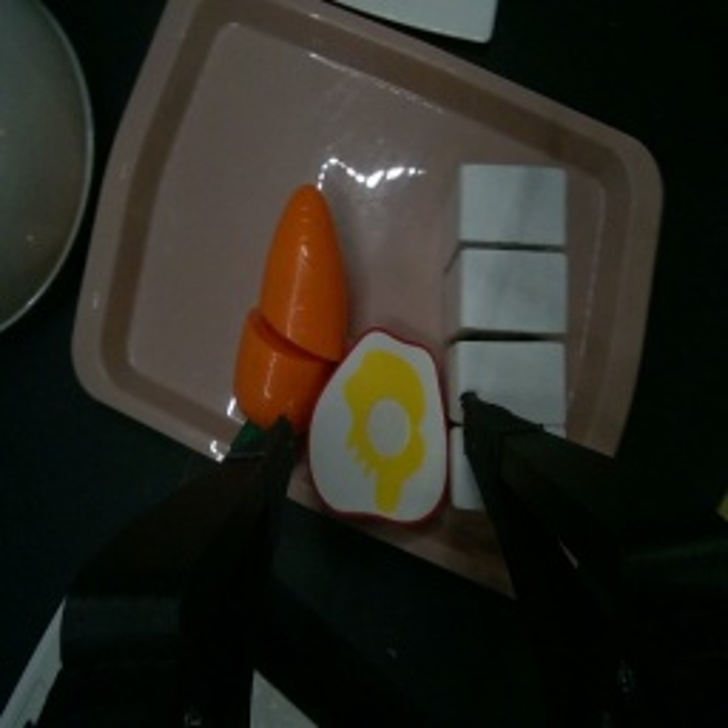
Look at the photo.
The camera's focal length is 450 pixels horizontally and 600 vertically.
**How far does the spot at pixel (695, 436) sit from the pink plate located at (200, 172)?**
Looks like 20.8 cm.

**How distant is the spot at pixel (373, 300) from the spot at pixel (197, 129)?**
Just about 8.8 cm.

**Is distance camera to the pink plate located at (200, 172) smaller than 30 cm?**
yes

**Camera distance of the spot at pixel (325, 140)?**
Approximately 17.6 cm.

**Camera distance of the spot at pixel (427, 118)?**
17.5 cm from the camera.

